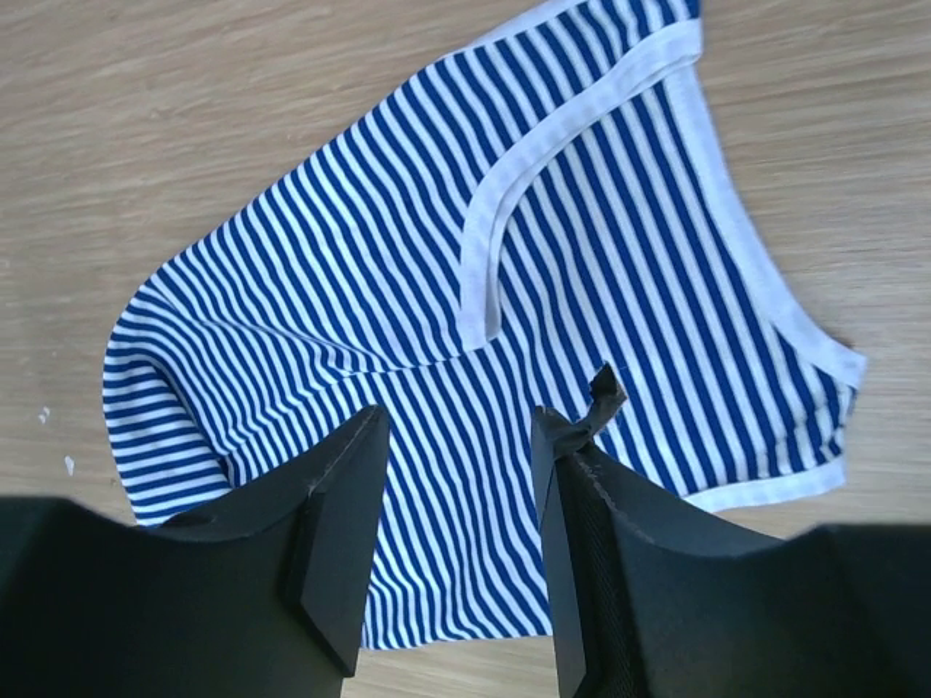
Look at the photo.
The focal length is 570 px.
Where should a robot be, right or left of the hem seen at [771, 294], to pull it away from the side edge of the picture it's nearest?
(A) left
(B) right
(A) left

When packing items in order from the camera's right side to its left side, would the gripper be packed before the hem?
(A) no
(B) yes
(A) no

